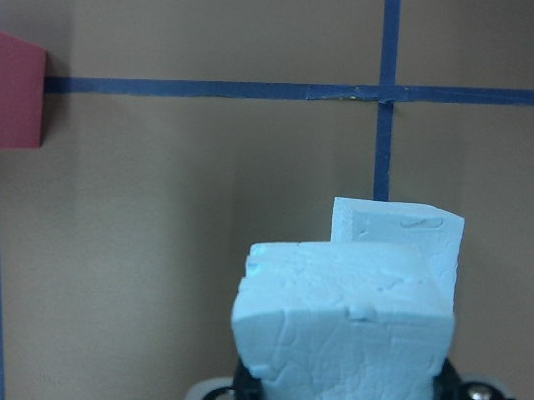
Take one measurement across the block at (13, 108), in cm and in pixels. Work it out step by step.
Real span ≈ 6.0 cm
Edges: (13, 37), (13, 148)
Apparent span = 148 − 37 = 111 px
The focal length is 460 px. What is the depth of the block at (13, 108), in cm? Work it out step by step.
Depth = focal length × real span ÷ apparent span = 460 × 6.0 ÷ 111 = 24.9 cm
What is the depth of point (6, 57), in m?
0.24
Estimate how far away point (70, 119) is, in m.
0.28
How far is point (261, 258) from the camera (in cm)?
14.3
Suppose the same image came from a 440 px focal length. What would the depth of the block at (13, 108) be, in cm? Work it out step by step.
Depth = focal length × real span ÷ apparent span = 440 × 6.0 ÷ 111 = 23.8 cm
